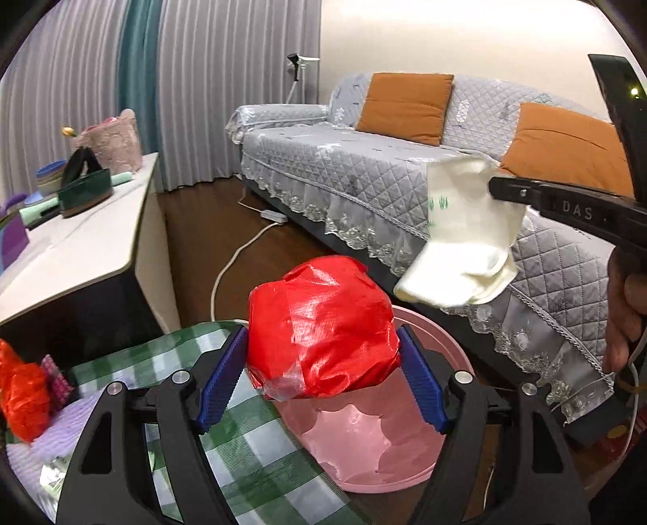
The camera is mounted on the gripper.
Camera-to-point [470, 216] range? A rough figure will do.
The depth is 18 centimetres.

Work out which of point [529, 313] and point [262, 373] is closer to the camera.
Point [262, 373] is nearer the lens.

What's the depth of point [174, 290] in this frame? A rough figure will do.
I'd say 74 centimetres.

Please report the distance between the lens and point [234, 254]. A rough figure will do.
Point [234, 254] sits about 93 centimetres away.

